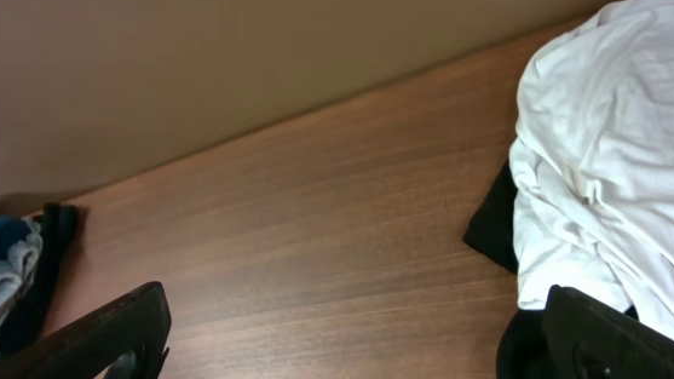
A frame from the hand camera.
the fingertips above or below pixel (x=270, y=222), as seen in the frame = below
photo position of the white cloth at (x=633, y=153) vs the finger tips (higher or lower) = higher
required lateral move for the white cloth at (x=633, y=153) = right
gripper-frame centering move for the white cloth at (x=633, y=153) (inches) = right by 8.3, down by 2.0
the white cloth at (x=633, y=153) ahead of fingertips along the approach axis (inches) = 8.3
